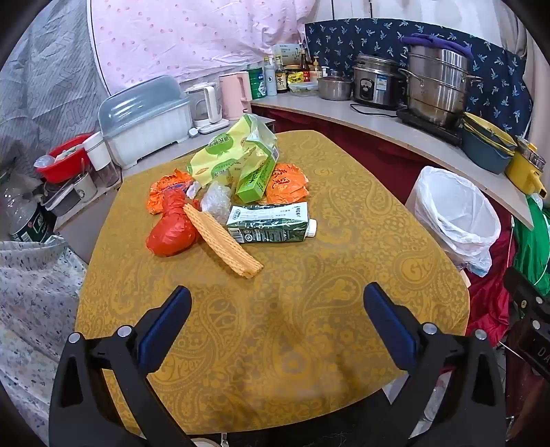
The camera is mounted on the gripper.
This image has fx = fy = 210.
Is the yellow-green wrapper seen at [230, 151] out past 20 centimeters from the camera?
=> yep
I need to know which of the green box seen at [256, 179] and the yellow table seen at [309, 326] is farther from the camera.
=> the green box
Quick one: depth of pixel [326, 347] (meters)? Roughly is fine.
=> 0.21 meters
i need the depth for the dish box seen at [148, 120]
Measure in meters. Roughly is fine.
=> 0.62 meters
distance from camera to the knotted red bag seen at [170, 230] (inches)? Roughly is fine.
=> 12 inches
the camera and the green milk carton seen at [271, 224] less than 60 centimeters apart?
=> yep
